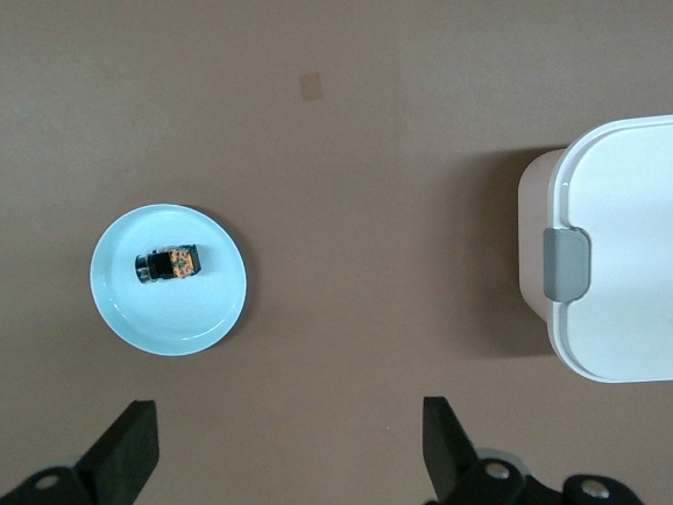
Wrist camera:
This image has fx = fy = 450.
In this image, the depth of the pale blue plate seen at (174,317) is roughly 55.5 centimetres.
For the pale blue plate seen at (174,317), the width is 18.6 centimetres.
